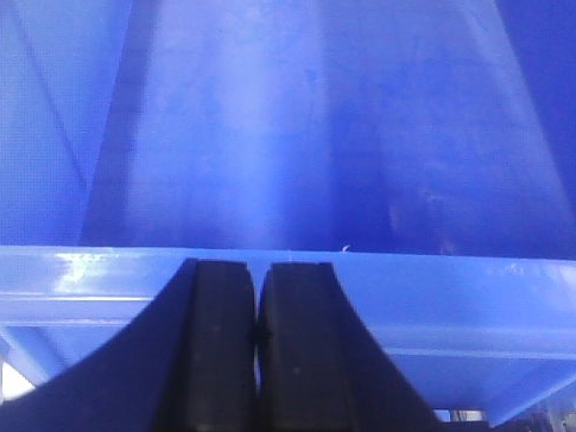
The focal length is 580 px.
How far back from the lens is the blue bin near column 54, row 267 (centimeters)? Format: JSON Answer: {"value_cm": 15.9}
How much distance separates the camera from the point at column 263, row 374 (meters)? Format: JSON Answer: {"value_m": 0.088}
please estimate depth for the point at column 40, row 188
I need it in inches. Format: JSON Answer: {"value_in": 11.1}
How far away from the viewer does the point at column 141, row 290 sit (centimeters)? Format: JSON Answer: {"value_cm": 15.9}
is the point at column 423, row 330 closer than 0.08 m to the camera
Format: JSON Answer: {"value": false}
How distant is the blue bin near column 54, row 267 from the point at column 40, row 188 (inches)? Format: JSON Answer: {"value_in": 5.5}
